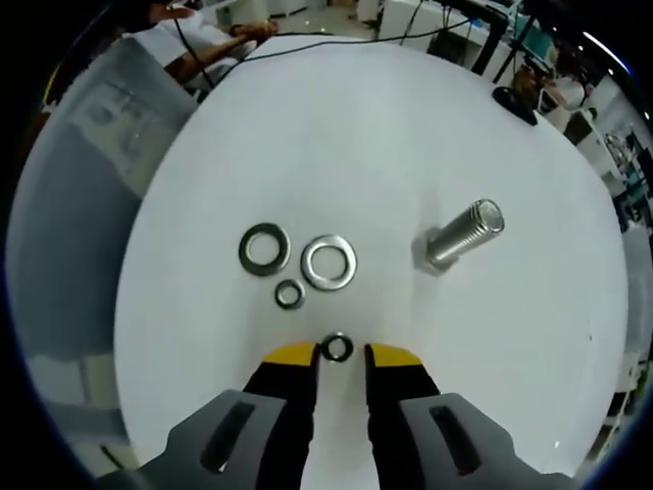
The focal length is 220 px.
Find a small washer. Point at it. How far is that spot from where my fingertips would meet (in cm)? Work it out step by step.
Where the fingertips would meet: at (340, 348), depth ≈ 12.5 cm
Small washer: at (289, 283), depth ≈ 13.0 cm
Forward = object depth − fingertip depth = 13.0 − 12.5 = 0.5 cm
Right of the fingertips ≈ -3.1 cm
Down from the fingertips ≈ -4.1 cm
Distance = √(forward² + right² + down²) = √(0.5² + (-3.1)² + (-4.1)²) = 5.2 cm
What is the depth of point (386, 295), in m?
0.130
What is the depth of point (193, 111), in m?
0.191
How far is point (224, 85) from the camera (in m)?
0.192
